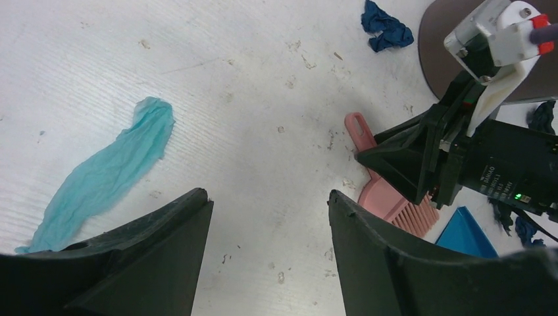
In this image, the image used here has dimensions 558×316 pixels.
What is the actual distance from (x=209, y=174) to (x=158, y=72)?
0.094m

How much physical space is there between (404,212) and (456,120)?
6.80 inches

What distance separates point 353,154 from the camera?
0.321 metres

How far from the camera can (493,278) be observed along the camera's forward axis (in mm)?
38

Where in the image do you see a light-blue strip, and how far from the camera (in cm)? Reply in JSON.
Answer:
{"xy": [105, 174], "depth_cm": 20.2}

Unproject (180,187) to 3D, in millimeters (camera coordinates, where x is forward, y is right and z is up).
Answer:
(239, -81, -22)

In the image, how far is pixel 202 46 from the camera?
247 mm

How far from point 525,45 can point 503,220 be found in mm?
379

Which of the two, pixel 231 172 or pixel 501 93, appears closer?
pixel 501 93

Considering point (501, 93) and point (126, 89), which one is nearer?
point (501, 93)

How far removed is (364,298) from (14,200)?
0.231 meters

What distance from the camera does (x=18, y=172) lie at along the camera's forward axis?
192mm

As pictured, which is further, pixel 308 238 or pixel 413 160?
pixel 308 238

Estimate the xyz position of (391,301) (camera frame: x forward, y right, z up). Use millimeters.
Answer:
(70, 28, -34)

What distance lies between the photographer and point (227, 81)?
0.257m

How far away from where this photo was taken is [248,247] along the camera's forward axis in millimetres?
265

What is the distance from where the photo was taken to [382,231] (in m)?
0.088

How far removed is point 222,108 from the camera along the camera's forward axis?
10.05 inches
